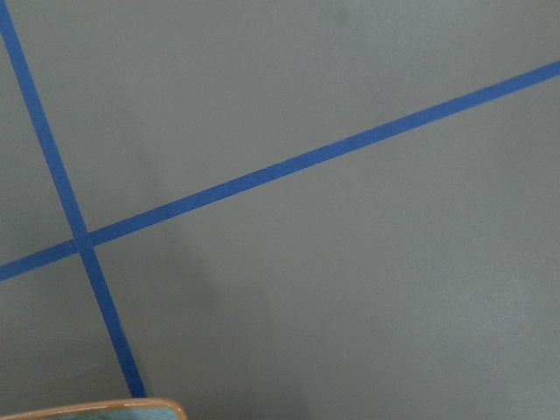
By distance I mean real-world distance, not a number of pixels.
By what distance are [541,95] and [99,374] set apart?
1.205 ft

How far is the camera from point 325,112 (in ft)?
0.94

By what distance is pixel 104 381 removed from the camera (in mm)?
277

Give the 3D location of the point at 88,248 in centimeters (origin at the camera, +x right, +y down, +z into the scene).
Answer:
(-13.2, 2.5, 28.0)

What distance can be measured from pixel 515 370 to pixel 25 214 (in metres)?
0.36

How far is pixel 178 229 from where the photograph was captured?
281mm

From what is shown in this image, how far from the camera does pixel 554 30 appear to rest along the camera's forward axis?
292 mm

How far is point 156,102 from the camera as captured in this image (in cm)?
28.4

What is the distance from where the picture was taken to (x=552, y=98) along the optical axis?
0.29m

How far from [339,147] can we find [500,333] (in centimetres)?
17.3

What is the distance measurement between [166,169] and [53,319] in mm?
129

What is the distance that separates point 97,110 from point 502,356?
33.2cm

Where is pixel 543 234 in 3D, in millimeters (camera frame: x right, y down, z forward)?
(187, 16, 287)

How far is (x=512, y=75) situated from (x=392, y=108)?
0.09 metres

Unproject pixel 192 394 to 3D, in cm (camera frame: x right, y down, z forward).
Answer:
(-6.0, 12.5, 27.8)

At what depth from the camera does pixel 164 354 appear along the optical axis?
0.28 metres

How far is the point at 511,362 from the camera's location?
0.933 ft

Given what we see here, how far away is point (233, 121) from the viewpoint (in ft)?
0.93
